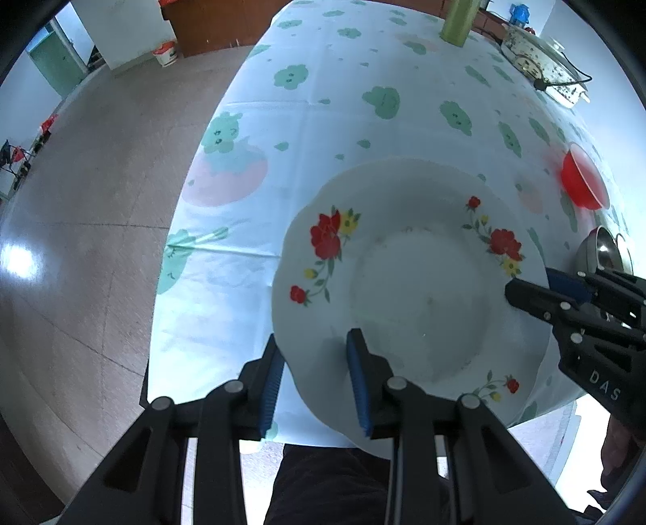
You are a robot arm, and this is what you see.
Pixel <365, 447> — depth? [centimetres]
9.6 centimetres

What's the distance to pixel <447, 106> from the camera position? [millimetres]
227 millimetres

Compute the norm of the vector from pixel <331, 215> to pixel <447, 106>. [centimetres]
26.2 centimetres

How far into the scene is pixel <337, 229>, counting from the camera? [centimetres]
13.6 centimetres

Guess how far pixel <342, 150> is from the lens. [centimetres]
20.8 centimetres

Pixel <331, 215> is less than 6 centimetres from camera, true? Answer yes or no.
no

